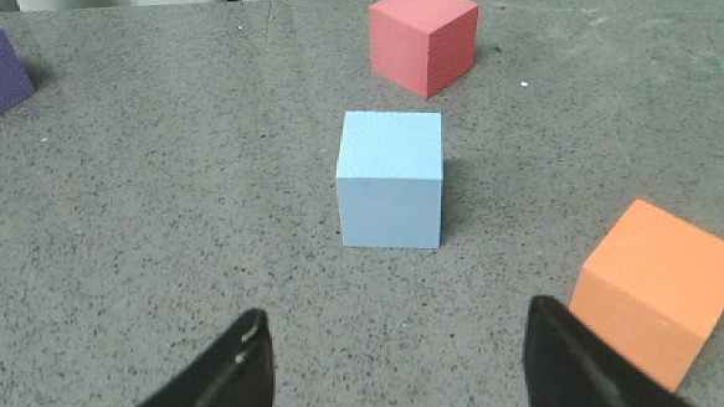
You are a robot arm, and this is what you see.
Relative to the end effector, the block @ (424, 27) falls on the right.
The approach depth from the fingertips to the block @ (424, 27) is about 36.7 cm.
